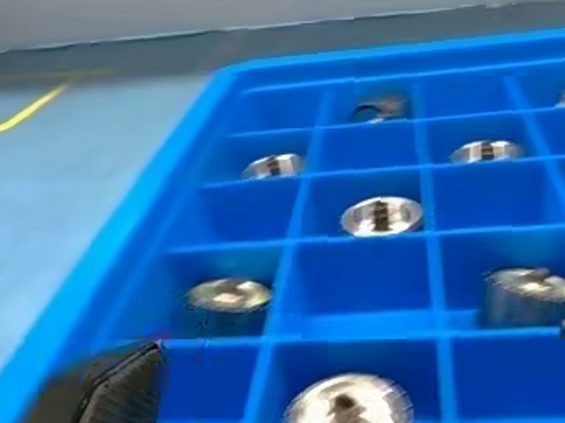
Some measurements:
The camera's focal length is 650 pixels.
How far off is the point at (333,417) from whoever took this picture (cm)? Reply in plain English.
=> The point at (333,417) lies at roughly 17.4cm from the camera.
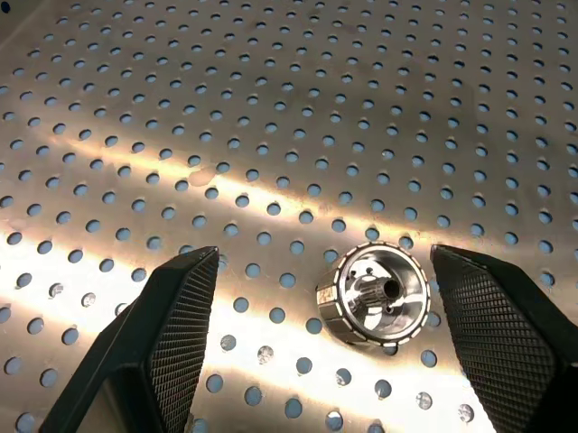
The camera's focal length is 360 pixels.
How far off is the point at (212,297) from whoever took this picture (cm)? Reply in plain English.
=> The point at (212,297) lies at roughly 9.9cm from the camera.
